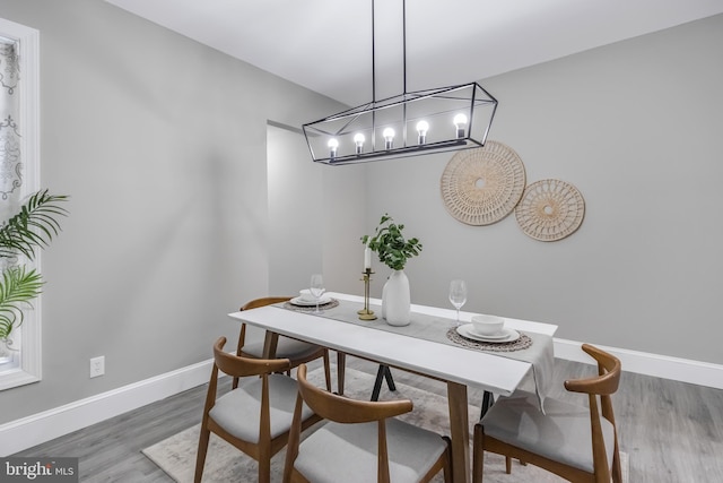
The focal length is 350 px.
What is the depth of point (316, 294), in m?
2.07
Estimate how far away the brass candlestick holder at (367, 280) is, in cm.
197.0
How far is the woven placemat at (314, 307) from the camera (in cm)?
221.1
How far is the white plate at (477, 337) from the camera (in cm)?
160.0
